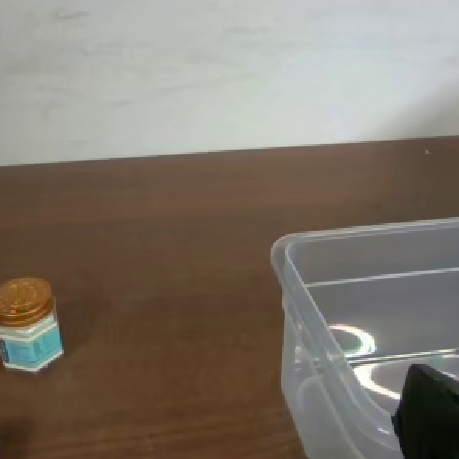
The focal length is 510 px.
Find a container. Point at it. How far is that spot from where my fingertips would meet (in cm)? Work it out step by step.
Where the fingertips would meet: at (154, 394), depth: about 9.5 cm
Container: at (22, 301), depth: about 30.8 cm
Forward = object depth - fingertip depth = 30.8 - 9.5 = 21.3 cm
Right of the fingertips: about -8.3 cm
Down from the fingertips: about 1.8 cm
Distance = sqrt(forward^2 + right^2 + down^2) = sqrt(21.3^2 + (-8.3)^2 + 1.8^2) = 22.9 cm
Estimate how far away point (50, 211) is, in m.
0.512
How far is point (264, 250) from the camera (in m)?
0.440
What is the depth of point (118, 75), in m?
0.580
